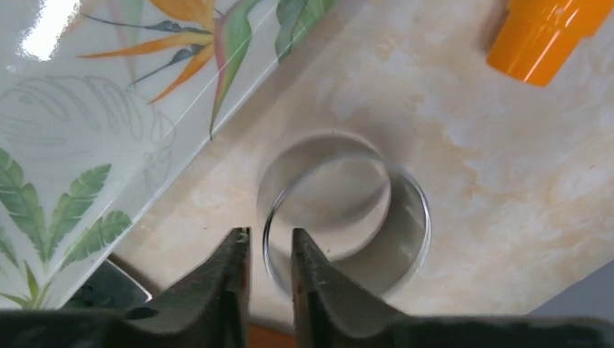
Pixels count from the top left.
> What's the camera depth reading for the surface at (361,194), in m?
Close to 0.196 m.
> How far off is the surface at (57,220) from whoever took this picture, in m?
Approximately 0.180 m.
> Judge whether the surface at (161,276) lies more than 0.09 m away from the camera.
yep
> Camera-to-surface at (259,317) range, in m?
Looks like 0.240 m.
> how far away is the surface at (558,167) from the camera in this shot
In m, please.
0.207 m from the camera.
